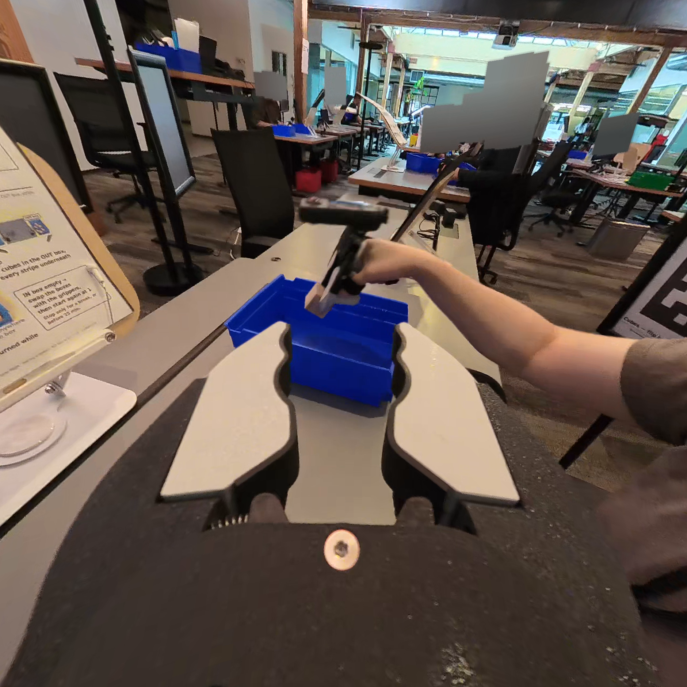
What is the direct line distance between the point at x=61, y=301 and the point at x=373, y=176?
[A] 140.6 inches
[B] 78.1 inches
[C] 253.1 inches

B

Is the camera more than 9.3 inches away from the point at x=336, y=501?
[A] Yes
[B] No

A

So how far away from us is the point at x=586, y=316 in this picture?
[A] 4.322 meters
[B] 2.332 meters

B

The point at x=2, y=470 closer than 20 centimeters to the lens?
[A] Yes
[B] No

B

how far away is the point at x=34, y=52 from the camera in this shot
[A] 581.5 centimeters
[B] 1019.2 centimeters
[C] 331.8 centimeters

C

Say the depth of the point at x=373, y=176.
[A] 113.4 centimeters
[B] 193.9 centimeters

B

